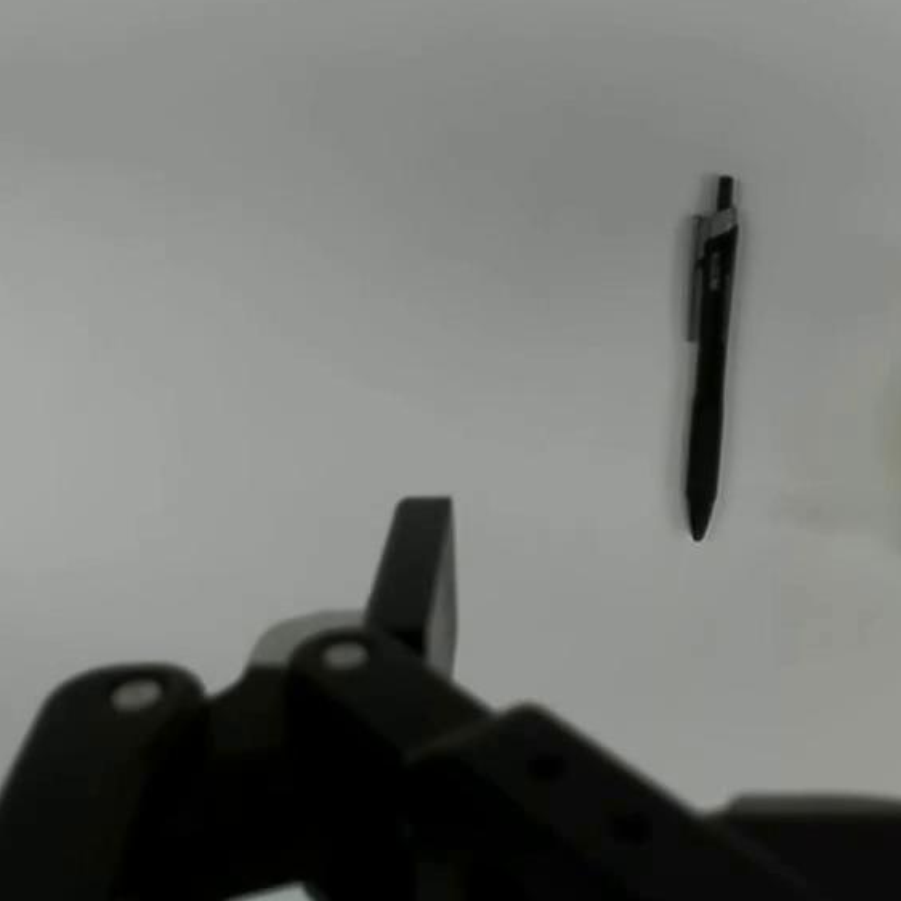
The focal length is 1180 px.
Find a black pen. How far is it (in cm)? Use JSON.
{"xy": [717, 226], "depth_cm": 40.3}
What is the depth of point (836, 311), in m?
0.416
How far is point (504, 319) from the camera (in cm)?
42.9
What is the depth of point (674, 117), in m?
0.392
